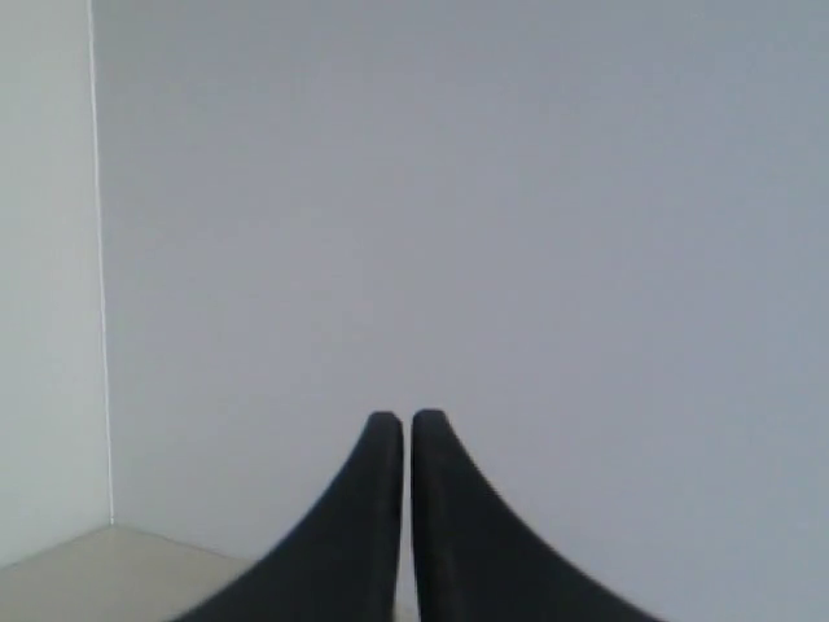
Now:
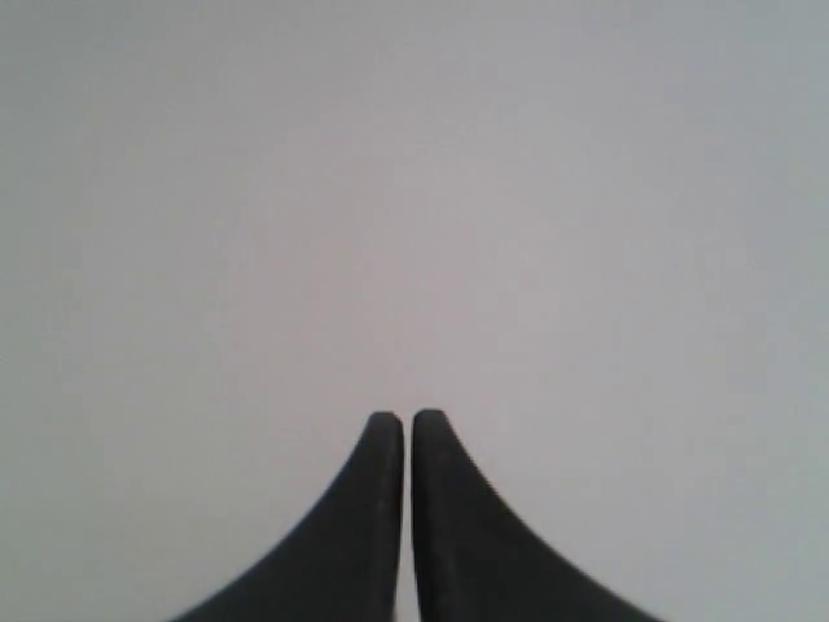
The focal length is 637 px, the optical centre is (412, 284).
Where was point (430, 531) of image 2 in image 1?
on the gripper
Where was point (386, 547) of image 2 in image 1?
on the gripper
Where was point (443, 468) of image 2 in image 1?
on the gripper
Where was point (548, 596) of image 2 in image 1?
on the gripper
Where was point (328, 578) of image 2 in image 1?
on the gripper
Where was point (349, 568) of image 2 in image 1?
on the gripper
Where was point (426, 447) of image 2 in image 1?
on the gripper
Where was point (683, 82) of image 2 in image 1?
out of view
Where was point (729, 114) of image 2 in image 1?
out of view
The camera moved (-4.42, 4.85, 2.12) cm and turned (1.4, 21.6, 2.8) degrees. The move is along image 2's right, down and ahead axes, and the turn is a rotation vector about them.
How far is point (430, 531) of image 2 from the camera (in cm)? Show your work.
Match in image 1: it moves with the camera, so can't triangulate
Estimated depth: about 7.8 cm
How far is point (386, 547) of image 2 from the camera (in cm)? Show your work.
Match in image 1: it moves with the camera, so can't triangulate
Estimated depth: about 7.6 cm
